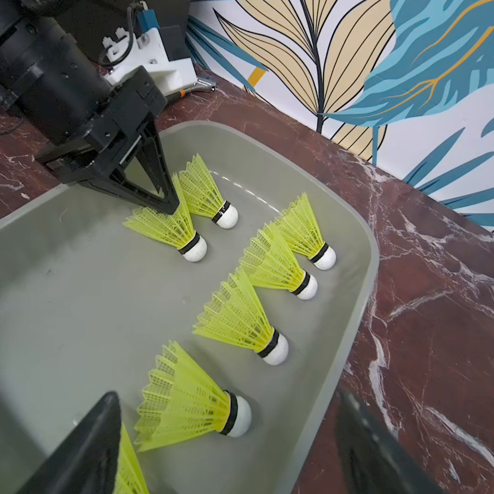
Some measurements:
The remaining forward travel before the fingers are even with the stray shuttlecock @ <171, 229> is 8.1 in.
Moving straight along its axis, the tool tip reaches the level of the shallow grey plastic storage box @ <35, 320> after 5.2 in.
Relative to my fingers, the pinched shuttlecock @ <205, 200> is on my left.
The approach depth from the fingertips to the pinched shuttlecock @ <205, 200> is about 9.8 in.
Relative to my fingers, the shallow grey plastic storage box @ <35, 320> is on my left.
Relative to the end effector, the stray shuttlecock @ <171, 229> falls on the left.
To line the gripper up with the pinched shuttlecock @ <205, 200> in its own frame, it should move 1.0 in to the left and 1.4 in down.
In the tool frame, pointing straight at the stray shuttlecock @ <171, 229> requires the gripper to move down.
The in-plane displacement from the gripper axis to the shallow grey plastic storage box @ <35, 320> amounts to 6.2 in to the left and 3.4 in down.
